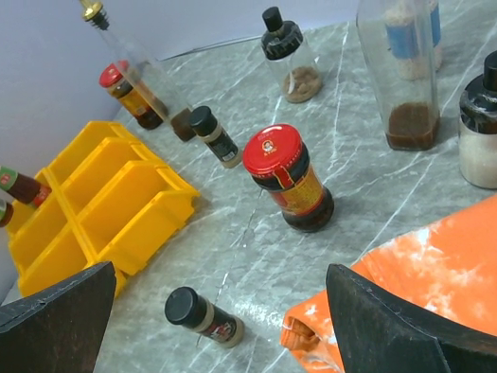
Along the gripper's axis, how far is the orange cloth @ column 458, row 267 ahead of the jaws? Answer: 4.1 inches
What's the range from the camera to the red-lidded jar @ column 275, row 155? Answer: 14.9 inches
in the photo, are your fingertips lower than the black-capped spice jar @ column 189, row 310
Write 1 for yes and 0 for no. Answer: 0
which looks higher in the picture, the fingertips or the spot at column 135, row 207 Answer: the spot at column 135, row 207
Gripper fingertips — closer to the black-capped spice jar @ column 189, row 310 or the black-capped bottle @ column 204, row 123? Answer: the black-capped spice jar
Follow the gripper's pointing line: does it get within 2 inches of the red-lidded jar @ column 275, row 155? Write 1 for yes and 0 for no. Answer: 0
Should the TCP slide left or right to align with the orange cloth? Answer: right
